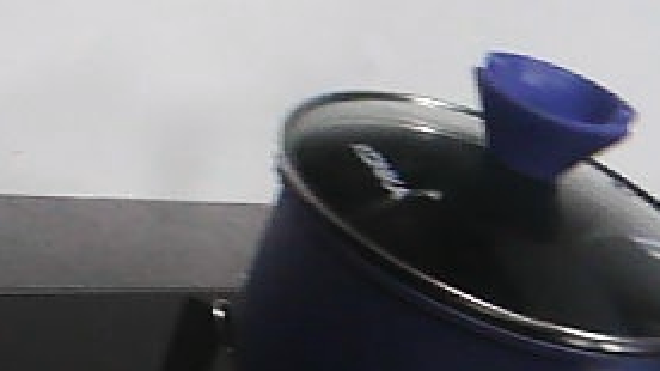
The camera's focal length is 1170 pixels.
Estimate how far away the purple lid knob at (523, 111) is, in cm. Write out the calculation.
Actual span ~ 4.4 cm
Opposite edges: (479, 89), (601, 150)
Apparent span = sqrt((601 - 479)**2 + (150 - 89)**2) = 136 px
Depth = focal length * actual span / apparent span = 1170 * 4.4 / 136 = 37.9 cm
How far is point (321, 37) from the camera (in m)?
0.665
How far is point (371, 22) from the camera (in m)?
0.674
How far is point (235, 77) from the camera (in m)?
0.655
